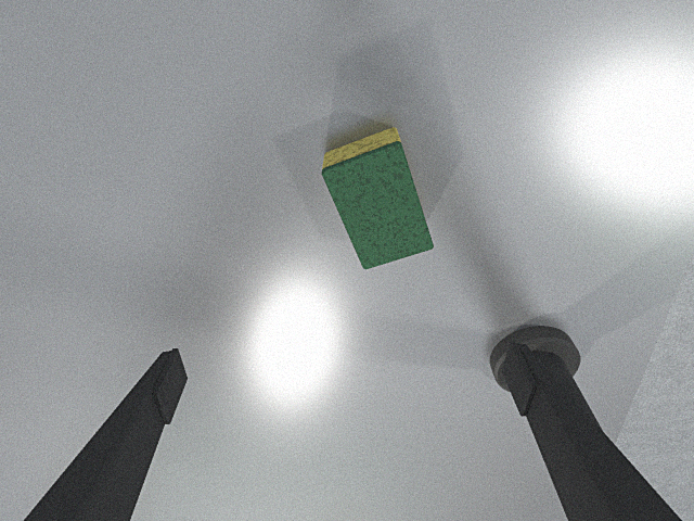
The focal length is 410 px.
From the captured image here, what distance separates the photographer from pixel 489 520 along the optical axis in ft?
2.189

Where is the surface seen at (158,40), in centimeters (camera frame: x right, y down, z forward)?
(-13.1, -15.3, 28.9)

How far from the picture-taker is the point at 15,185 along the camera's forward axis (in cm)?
34.9

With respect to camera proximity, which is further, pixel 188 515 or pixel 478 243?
pixel 188 515

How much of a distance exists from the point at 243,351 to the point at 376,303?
0.160m

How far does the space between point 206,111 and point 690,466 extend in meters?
2.638

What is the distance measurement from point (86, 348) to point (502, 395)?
480 mm

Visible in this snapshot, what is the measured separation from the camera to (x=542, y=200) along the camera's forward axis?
0.354 metres

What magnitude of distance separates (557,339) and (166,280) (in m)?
0.395

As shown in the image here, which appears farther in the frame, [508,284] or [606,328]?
[606,328]

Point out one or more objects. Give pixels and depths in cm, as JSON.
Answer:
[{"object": "sponge", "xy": [377, 199], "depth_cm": 31.0}]

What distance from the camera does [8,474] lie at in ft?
1.967

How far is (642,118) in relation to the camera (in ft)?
1.038

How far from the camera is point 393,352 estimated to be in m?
0.457

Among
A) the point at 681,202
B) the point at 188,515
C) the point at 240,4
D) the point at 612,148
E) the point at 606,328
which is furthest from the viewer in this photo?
the point at 188,515

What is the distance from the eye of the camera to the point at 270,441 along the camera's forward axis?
550 millimetres

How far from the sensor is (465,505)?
2.102 ft

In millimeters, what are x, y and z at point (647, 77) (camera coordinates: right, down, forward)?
(218, -132, 300)
